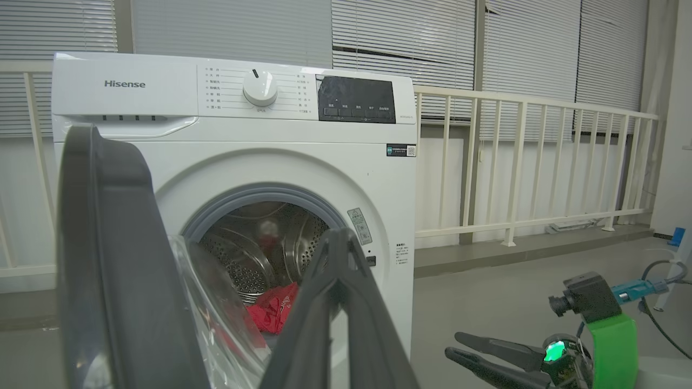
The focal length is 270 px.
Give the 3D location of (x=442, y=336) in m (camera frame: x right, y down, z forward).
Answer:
(0.330, 0.506, 0.890)

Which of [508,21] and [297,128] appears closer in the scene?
[297,128]

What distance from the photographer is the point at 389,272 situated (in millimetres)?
518

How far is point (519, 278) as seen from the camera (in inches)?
48.70

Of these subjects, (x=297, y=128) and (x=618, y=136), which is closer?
(x=297, y=128)

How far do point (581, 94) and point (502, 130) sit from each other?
71.4 centimetres

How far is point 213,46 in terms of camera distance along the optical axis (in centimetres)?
97.4

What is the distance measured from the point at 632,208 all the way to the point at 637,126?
1.725ft

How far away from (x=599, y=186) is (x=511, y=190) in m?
0.732

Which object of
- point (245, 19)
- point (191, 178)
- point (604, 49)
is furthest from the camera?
point (604, 49)

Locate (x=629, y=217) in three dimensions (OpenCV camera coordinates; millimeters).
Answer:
(1892, 197, 1676)

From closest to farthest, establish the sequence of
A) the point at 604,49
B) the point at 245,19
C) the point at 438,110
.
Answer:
1. the point at 245,19
2. the point at 438,110
3. the point at 604,49

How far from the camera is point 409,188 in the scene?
1.667 ft

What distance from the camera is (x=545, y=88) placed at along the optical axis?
1.416 metres

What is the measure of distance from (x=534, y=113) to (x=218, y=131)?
4.791 feet

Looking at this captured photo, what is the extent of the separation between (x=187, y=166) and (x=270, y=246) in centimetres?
41.3

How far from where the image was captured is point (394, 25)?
3.764ft

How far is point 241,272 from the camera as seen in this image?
71.4cm

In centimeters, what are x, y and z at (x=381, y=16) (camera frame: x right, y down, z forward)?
(15.6, -73.5, 112.4)

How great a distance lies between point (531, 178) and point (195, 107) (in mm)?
1543

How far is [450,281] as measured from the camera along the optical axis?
1.260 meters

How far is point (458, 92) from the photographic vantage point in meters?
1.158

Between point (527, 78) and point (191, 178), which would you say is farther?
point (527, 78)
